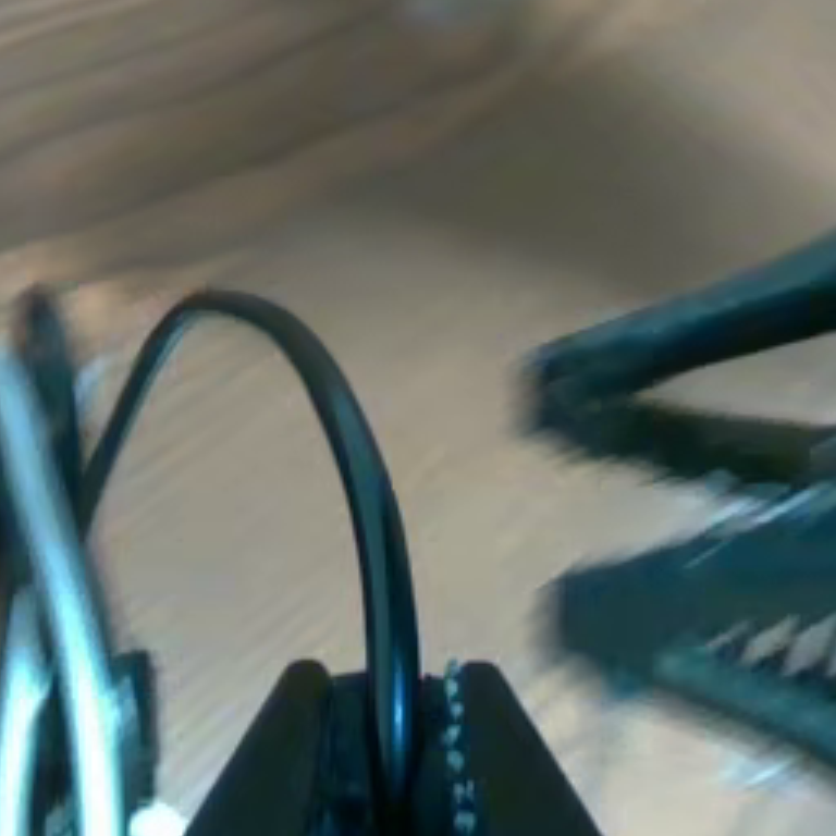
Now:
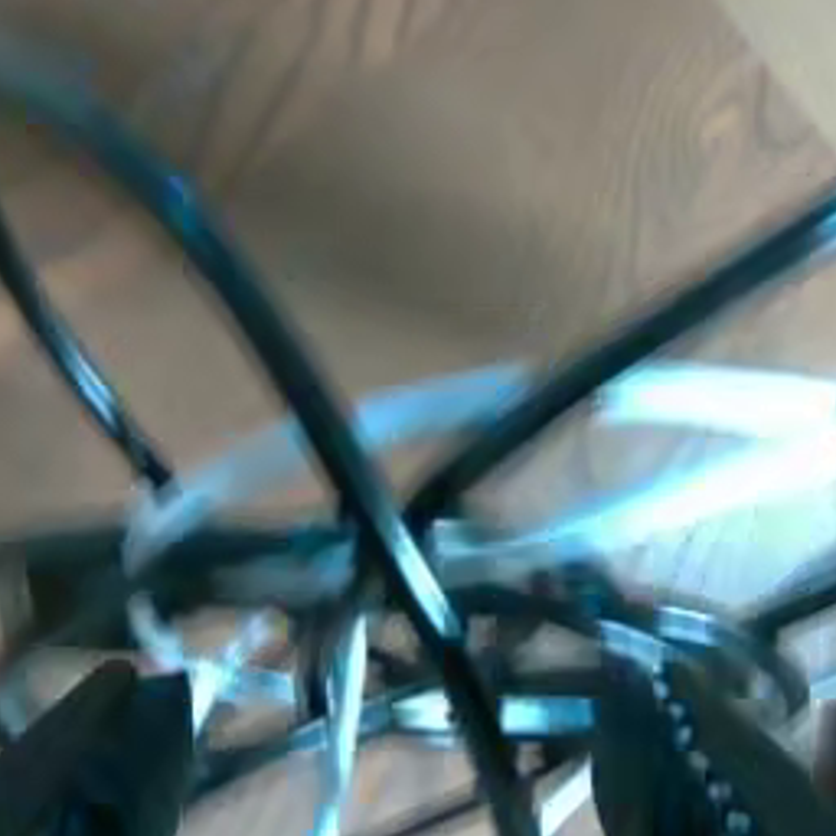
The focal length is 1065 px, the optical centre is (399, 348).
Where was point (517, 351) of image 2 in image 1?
hidden
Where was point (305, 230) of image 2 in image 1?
[598, 156]
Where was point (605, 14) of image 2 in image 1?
out of view
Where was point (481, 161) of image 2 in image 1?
[797, 123]
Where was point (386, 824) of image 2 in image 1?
hidden
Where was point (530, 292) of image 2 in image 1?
hidden
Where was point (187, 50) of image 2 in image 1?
out of view
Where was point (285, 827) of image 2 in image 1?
hidden
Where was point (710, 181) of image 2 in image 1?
out of view
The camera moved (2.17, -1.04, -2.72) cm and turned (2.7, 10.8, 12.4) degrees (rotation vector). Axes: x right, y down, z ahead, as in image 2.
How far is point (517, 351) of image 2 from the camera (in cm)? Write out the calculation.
In image 1: hidden, so can't triangulate
Depth: about 48.0 cm
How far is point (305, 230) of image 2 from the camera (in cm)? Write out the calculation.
In image 1: (598, 156)
Lens distortion: small
Corrected for the turn = (598, 156) rotated by (-2.7, -10.8, -12.4) degrees = (356, 193)
Shift in x = 356 - 305 = 51 px
Pixels from centre = 356 - 399 = -43 px
Depth = (focal length * move right - pixels from centre * move ahead) / shift = (1065 * 2.17 - (-43) * (-2.72)) / 51 = (2311.05 - 116.96) / 51 = 2194.09 / 51 = 43.0 cm
